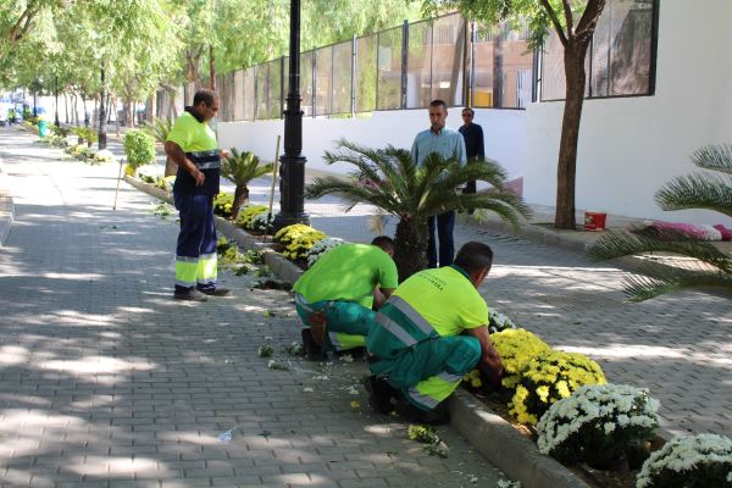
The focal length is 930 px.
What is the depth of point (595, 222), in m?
14.297
